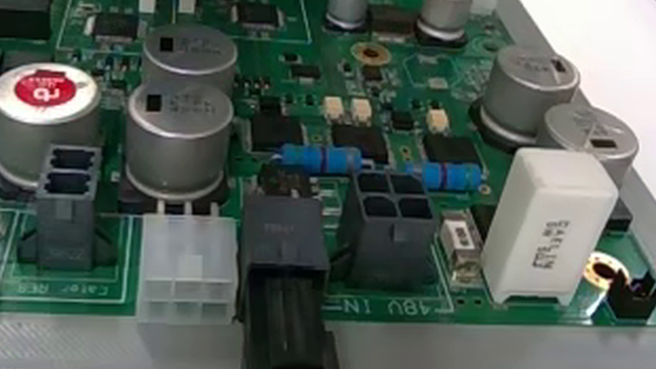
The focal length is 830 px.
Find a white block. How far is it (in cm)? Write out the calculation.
Position in the image: (543, 220)
Endpoints: (523, 298), (575, 151)
Size in pixels = √((575 - 523)² + (298 - 151)²) = 156 px
Real size ≈ 2.5 cm
Depth = focal length · real size / size in pixels = 830 · 2.5 / 156 = 13.3 cm
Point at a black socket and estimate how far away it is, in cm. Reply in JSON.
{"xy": [283, 228], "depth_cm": 12.2}
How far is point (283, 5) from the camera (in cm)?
21.0
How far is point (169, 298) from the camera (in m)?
0.117
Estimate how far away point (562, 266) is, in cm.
12.8
